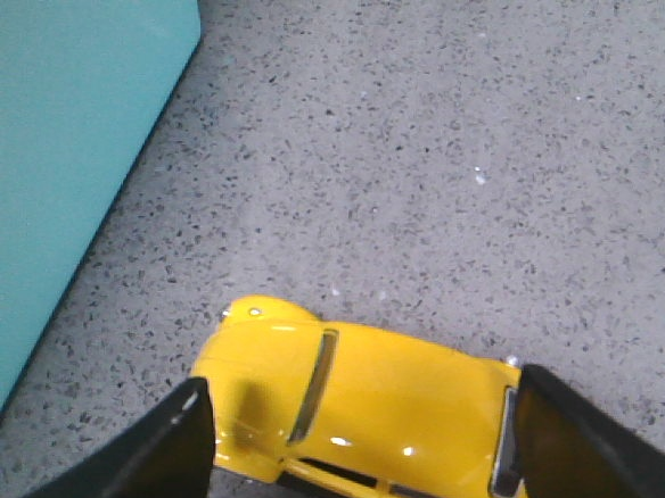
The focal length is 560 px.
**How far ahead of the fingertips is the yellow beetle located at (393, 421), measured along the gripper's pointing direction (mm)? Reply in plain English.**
The axial distance from the jaws to the yellow beetle located at (393, 421) is 9 mm.

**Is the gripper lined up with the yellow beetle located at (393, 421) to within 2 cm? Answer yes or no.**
Yes

